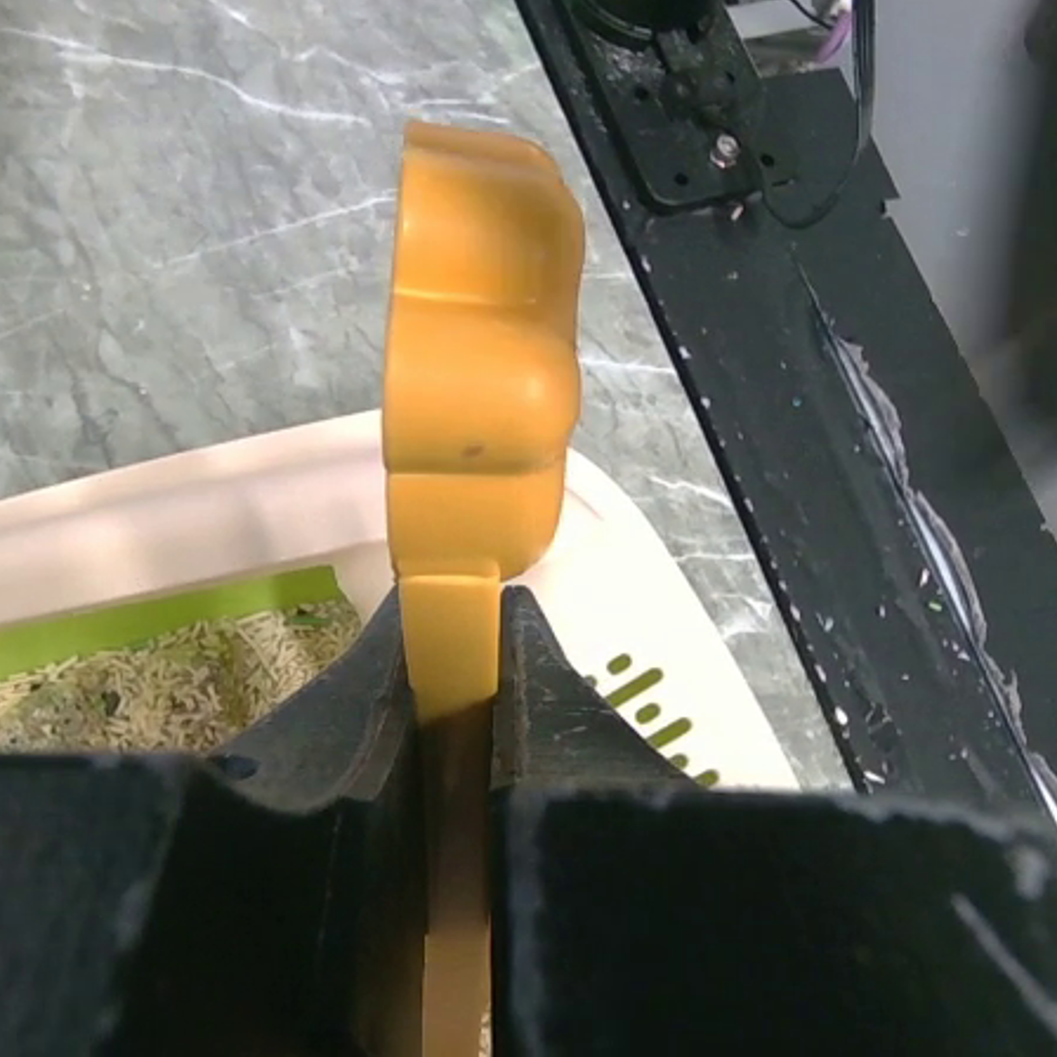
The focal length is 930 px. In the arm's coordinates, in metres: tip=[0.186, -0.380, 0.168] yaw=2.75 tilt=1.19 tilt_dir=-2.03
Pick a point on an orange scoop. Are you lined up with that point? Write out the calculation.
Orange scoop: pixel (477, 373)
Going straight down, the gripper lands at: (476, 606)
Gap right in the image ≈ -0.009 m
Gap up in the image ≈ 0.004 m
Image right, in the arm's axes = (cos(yaw), sin(yaw)) = (cos(2.75), sin(2.75)) = (-0.924, 0.382)
Image up, in the arm's axes = (-sin(yaw), cos(yaw)) = (-0.382, -0.924)
Move = gap right × image right + gap up × image up = -0.009 × (-0.924, 0.382) + 0.004 × (-0.382, -0.924) = (0.007, -0.007) m
New position = tip + move = (0.186, -0.380) + (0.007, -0.007) = (0.193, -0.387) m
Distance to move = √(0.007² + (-0.007)²) = 0.010 m
Lined up (within 0.02 m)? 0.010 < 0.02, so yes
